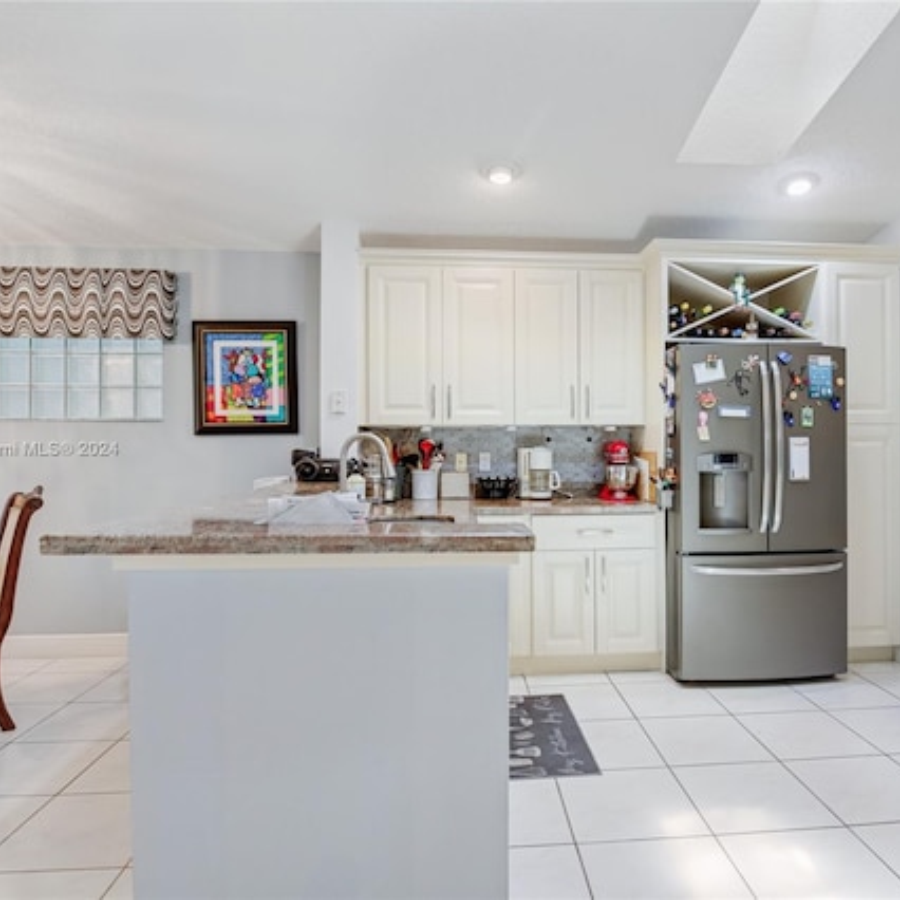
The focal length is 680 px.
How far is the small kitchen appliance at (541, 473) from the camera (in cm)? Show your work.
Edge pixels: (538, 445), (538, 500)
Physical size ≈ 32.3 cm
Size in the image = 500 - 445 = 55 px
Distance from the camera = focal length · physical size / size in the image = 680 · 32.3 / 55 = 399.3 cm
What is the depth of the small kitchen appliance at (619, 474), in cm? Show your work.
Edge pixels: (621, 439), (618, 501)
Physical size ≈ 37.4 cm
Size in the image = √((621 - 618)² + (501 - 439)²) = 62 px
Distance from the camera = focal length · physical size / size in the image = 680 · 37.4 / 62 = 410.2 cm
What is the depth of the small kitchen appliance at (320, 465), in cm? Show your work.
Edge pixels: (290, 460), (360, 472)
Physical size ≈ 37.3 cm
Size in the image = √((360 - 290)² + (472 - 460)²) = 71 px
Distance from the camera = focal length · physical size / size in the image = 680 · 37.3 / 71 = 357.2 cm
